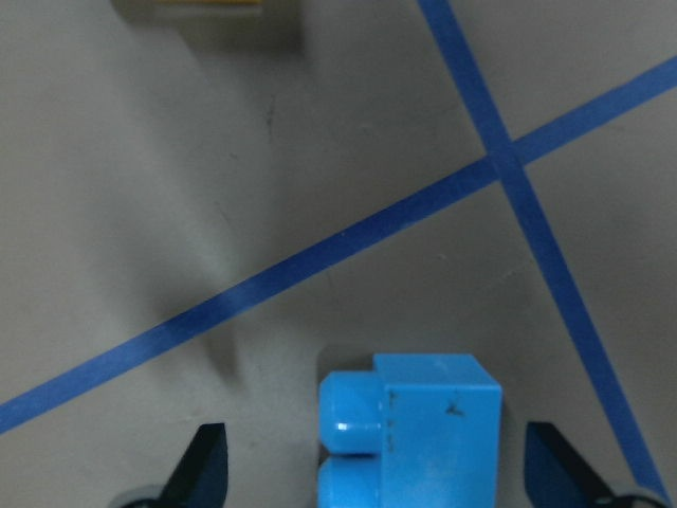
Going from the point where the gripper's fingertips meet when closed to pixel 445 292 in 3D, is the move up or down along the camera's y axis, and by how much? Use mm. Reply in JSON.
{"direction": "up", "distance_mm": 44}

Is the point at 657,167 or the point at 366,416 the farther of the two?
the point at 657,167

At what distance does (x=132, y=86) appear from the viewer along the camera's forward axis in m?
0.168

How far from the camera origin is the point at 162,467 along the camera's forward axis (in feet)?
0.609

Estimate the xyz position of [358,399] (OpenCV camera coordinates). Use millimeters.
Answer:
(6, 47, 161)

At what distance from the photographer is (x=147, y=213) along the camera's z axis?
17.4 centimetres

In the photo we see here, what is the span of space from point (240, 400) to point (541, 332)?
4.59 inches

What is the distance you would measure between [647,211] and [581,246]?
28mm

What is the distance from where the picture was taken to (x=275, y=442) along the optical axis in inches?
7.37

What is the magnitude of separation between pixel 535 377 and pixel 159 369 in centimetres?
14.2

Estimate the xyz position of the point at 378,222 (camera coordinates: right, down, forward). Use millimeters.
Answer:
(13, -12, 178)

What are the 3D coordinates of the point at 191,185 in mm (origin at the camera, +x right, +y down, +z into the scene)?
(-53, -25, 174)

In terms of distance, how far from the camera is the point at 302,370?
0.184m

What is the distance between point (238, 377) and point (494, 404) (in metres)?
0.091

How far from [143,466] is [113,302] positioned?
64 mm

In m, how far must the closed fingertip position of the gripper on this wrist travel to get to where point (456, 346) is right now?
0.047

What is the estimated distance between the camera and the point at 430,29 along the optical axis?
0.562ft

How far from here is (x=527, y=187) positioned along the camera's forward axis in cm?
18.0

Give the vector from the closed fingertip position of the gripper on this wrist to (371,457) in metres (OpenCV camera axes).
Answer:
(-0.002, 0.013, 0.012)

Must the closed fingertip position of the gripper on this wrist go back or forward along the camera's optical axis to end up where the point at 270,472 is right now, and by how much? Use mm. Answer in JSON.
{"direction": "forward", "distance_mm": 28}

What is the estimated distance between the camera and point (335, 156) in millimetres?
175

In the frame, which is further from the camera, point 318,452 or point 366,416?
point 318,452

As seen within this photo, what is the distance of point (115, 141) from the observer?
0.170m

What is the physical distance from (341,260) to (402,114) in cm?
5.7
